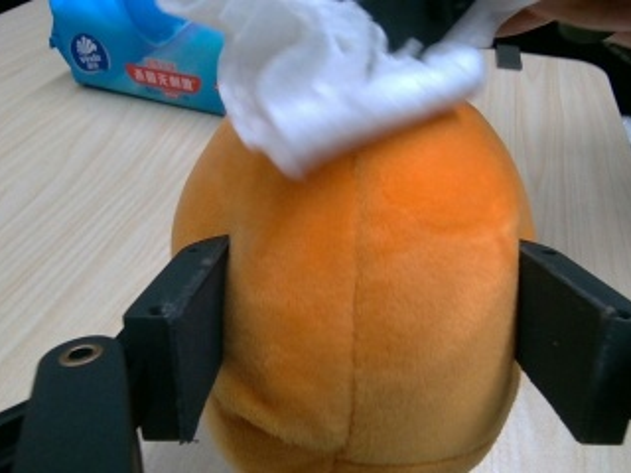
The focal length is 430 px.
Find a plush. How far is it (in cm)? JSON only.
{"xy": [365, 385], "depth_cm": 7.0}
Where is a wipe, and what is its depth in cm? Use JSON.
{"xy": [320, 91], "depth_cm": 7.4}
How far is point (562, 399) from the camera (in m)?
0.075
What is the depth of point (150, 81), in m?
0.307
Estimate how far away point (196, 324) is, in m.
0.072
